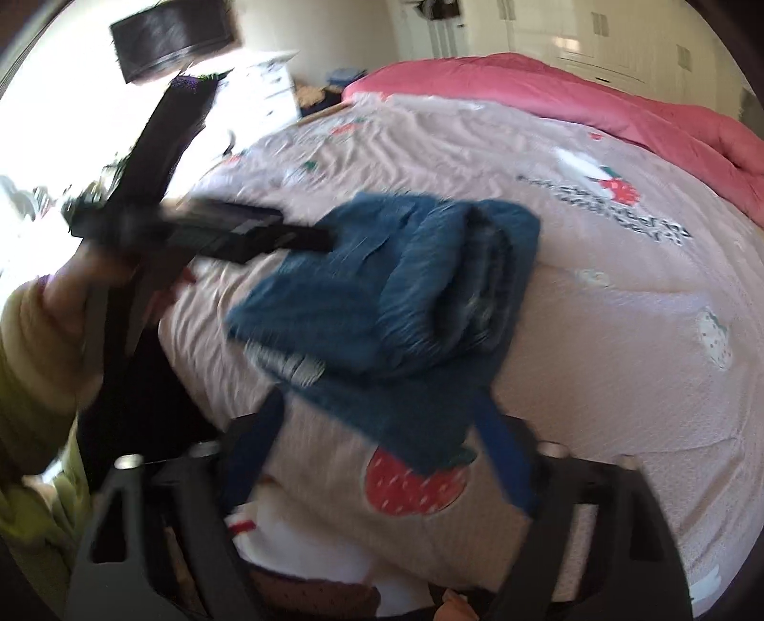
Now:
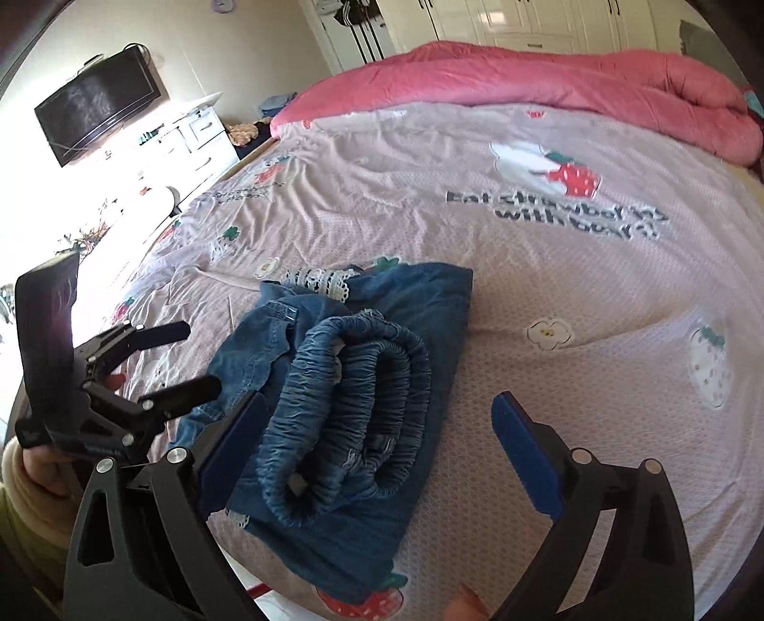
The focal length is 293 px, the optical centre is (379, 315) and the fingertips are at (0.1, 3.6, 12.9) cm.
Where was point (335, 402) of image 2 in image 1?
[460, 259]
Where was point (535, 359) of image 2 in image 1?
[584, 290]
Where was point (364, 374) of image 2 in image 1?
[481, 245]
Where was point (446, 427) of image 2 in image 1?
[517, 322]
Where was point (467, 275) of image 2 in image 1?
[539, 221]
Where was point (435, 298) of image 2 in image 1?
[517, 225]
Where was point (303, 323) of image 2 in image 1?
[419, 213]
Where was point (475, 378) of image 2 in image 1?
[540, 290]
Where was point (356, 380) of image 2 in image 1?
[476, 247]
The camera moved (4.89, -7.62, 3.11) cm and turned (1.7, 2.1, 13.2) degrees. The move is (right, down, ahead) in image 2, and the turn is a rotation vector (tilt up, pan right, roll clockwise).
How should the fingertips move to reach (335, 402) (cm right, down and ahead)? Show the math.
Same point in image 1: (460, 259)
Lens distortion: small
Without the rotation = (460, 259) rotated by (-1.7, -2.1, -13.2) degrees = (435, 253)
Shift in y = 253 - 402 = -149 px
Pixels from centre = 253 - 315 = -62 px
Depth = (focal length · move down - pixels from centre · move ahead) / shift = (293 · (-7.62) - (-62) · 3.11) / (-149) = (-2232.66 - (-192.82)) / (-149) = -2039.84 / (-149) = 13.7 cm
Right of the camera ≈ -2.1 cm
Down from the camera ≈ 4.3 cm
From the fingertips = (right, down, depth) - fingertips = (-2.1, 4.3, 13.7) - (0.1, 3.6, 12.9) = (-2.2, 0.7, 0.8) cm
Between the fingers? maybe
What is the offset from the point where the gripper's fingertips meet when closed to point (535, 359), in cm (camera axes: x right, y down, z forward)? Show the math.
Same point in image 1: (584, 290)
Lens distortion: too large to triangulate
Depth by eye ≈ 16.4 cm
Right of the camera ≈ 9.8 cm
Down from the camera ≈ 2.8 cm
From the fingertips = (right, down, depth) - fingertips = (9.8, 2.8, 16.4) - (0.1, 3.6, 12.9) = (9.7, -0.8, 3.5) cm
Between the fingers? no
